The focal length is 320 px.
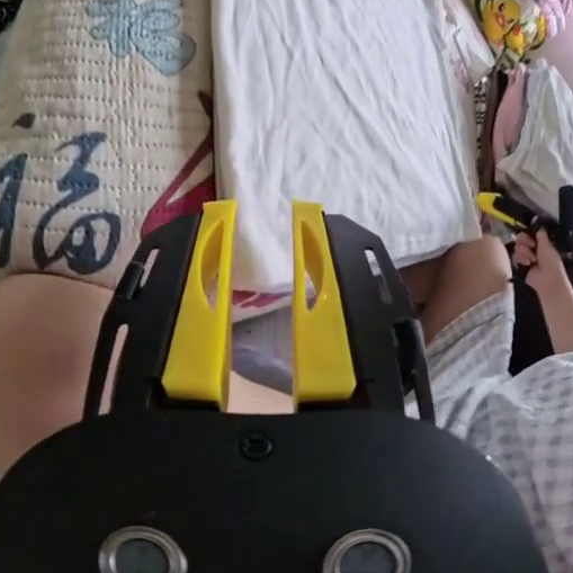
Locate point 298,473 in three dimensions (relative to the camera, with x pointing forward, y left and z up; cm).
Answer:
(5.2, -0.3, -3.3)

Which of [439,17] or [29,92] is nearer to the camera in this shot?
[29,92]

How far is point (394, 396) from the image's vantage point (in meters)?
0.068

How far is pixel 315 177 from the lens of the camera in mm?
224

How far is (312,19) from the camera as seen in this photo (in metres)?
0.215

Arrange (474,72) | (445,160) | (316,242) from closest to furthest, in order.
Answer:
(316,242)
(445,160)
(474,72)

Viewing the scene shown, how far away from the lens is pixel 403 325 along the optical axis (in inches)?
3.21

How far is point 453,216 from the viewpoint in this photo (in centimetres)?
41.1

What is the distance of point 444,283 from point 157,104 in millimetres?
526

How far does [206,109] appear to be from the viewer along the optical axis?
6.85 inches

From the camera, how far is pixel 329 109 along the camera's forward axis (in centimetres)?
23.1

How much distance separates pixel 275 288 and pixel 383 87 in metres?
0.249

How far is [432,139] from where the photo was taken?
363mm

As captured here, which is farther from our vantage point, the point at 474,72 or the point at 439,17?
the point at 474,72

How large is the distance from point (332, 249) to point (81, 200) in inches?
5.17

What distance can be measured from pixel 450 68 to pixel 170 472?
73.2 cm

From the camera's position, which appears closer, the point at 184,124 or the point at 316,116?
the point at 184,124

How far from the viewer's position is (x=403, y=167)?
12.17 inches

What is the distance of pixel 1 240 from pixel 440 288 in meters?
0.583

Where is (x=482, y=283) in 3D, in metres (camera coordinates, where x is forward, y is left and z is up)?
(0.491, -0.333, -0.012)

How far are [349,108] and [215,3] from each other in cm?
14.7

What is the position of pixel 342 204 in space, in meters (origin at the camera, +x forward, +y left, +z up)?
(0.247, -0.046, 0.065)

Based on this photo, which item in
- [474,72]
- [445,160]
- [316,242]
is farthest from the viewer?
[474,72]
